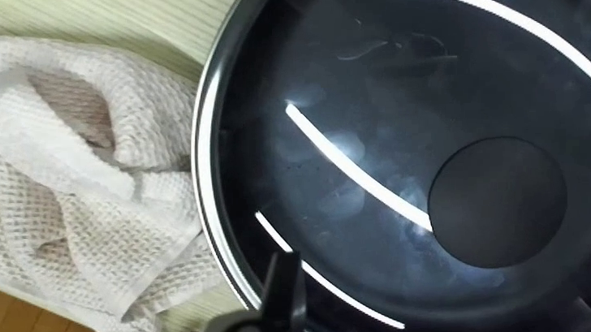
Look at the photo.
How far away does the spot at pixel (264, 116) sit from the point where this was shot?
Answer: 34.9 cm.
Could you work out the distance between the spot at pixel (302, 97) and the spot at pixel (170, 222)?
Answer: 10.3 cm.
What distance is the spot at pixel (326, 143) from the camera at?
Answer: 35.6 cm.
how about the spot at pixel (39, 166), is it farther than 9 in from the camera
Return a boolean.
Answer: True
